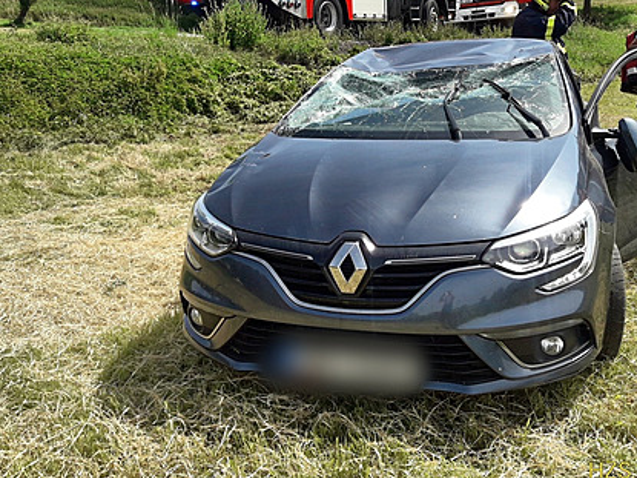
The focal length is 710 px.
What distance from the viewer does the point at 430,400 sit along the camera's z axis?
2.81m

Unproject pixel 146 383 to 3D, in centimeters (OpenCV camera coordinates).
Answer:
(-74, 62, 305)

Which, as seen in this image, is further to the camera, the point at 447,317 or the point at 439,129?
the point at 439,129

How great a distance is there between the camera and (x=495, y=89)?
3.51m

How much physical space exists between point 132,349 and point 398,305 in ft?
5.06

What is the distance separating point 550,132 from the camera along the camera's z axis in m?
3.09

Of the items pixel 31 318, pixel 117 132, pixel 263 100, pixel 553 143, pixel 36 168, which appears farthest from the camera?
pixel 263 100

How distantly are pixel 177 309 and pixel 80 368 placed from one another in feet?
2.45

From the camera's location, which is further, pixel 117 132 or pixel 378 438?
pixel 117 132

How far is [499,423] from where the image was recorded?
264cm

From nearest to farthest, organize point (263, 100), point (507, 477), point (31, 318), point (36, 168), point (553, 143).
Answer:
point (507, 477), point (553, 143), point (31, 318), point (36, 168), point (263, 100)

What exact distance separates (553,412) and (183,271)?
1586 millimetres

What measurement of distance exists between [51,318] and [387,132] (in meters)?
2.05

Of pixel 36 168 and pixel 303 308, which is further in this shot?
pixel 36 168

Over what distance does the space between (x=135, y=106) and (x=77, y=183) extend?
220 cm

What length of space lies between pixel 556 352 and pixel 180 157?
18.2 ft

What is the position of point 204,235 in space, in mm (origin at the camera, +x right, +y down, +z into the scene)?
(-452, -12, 2821)

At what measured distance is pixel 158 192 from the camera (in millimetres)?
6438

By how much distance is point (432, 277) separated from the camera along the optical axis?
7.81ft

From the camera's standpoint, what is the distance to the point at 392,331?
2.37 m

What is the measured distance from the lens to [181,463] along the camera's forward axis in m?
2.49

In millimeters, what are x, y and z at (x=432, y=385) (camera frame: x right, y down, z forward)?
(399, 512, 2462)

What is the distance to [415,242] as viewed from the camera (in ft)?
7.88
